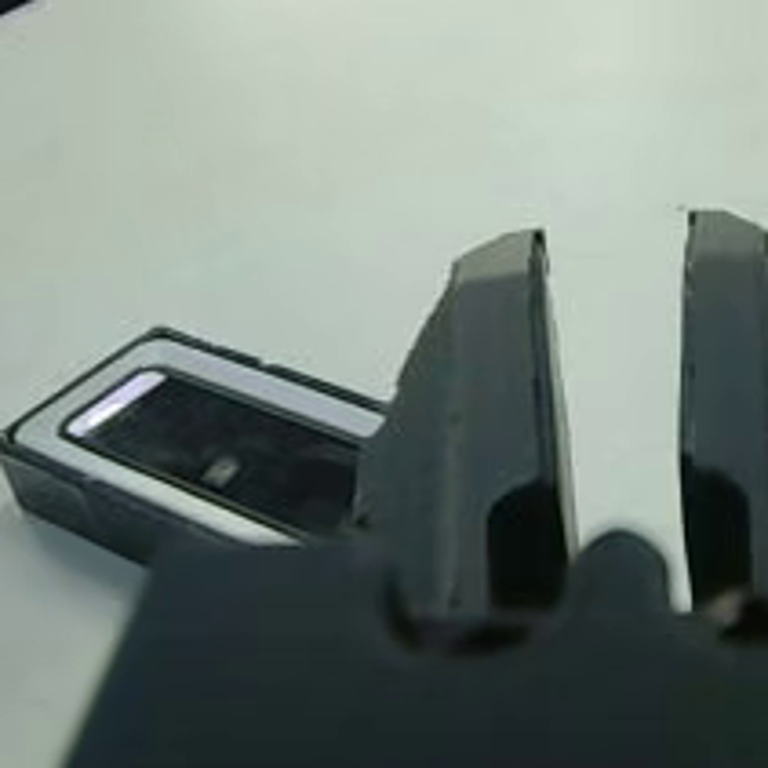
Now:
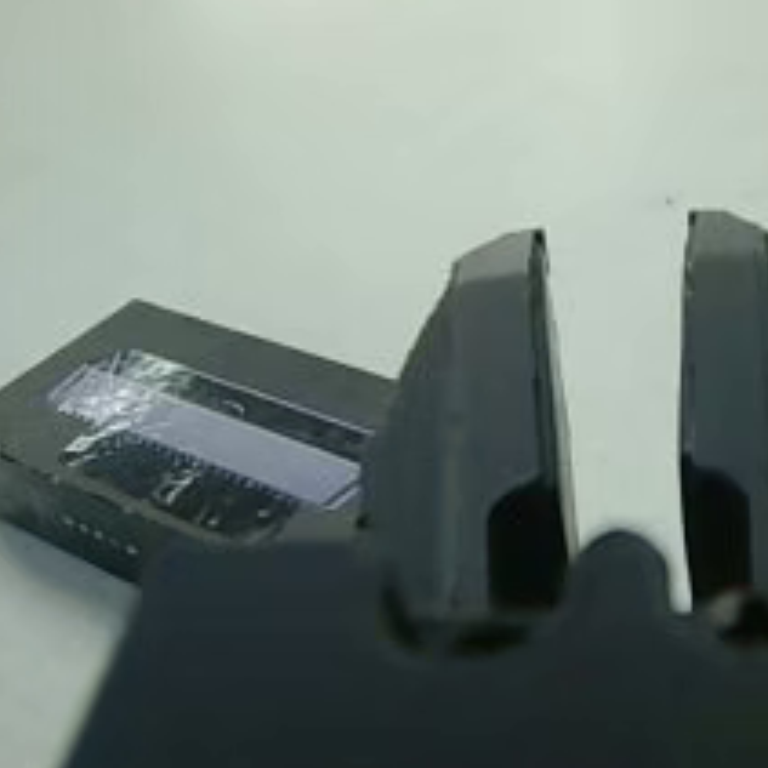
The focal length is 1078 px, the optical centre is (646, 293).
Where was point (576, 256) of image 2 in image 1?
[581, 260]
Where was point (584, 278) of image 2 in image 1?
[590, 285]
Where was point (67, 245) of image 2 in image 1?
[82, 243]
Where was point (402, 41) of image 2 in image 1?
[414, 42]
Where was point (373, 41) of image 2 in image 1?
[385, 42]
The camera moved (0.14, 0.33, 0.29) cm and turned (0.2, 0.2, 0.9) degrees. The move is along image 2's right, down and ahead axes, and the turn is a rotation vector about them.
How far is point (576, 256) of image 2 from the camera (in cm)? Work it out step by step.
Match in image 1: (581, 260)
Lens distortion: small
Corrected for the turn = (581, 260) rotated by (-0.2, -0.2, -0.9) degrees = (577, 265)
Disparity in y = 265 - 256 = 9 px, too small to triangulate
Depth by eye: about 32.9 cm
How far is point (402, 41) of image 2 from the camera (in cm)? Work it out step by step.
Match in image 1: (414, 42)
Lens distortion: small
Corrected for the turn = (414, 42) rotated by (-0.2, -0.2, -0.9) degrees = (406, 49)
Disparity in y = 49 - 41 = 8 px, too small to triangulate
Depth by eye: about 48.0 cm
